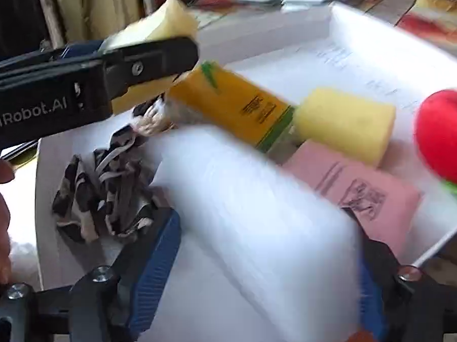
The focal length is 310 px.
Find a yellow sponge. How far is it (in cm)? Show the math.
Position in the image: (343, 126)
Edges: (295, 108), (390, 138)
Size in the image = √((390 - 295)² + (138 - 108)²) = 100 px
Physical size ≈ 6.1 cm
Depth = focal length × physical size / size in the image = 310 × 6.1 / 100 = 18.9 cm
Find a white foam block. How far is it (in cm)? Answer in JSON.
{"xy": [260, 224], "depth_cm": 10.3}
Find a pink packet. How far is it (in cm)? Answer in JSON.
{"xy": [353, 194], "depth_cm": 14.6}
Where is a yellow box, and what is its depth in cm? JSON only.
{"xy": [234, 98], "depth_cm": 18.5}
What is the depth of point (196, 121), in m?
0.17
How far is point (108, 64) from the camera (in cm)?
10.7
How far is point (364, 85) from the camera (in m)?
0.26
